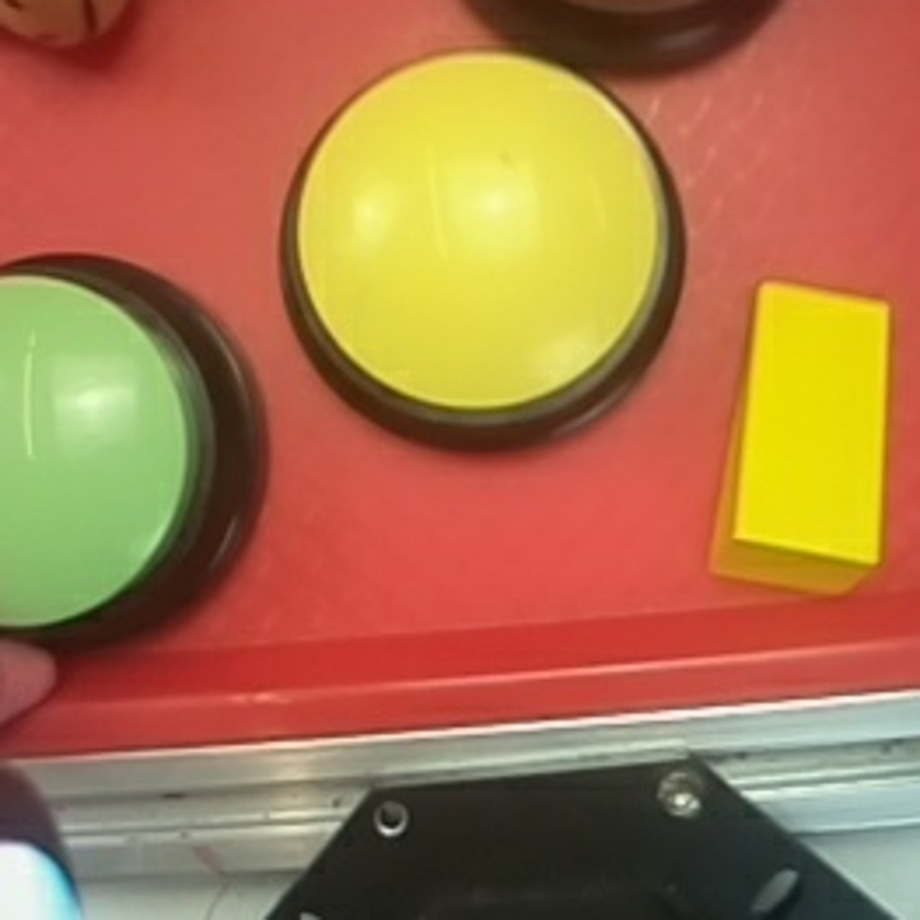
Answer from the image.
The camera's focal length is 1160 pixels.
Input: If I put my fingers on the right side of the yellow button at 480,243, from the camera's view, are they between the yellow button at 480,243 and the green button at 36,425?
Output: No.
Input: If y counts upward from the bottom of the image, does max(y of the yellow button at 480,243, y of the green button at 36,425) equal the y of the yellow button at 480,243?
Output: Yes.
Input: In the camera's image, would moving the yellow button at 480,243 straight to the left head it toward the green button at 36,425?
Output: Yes.
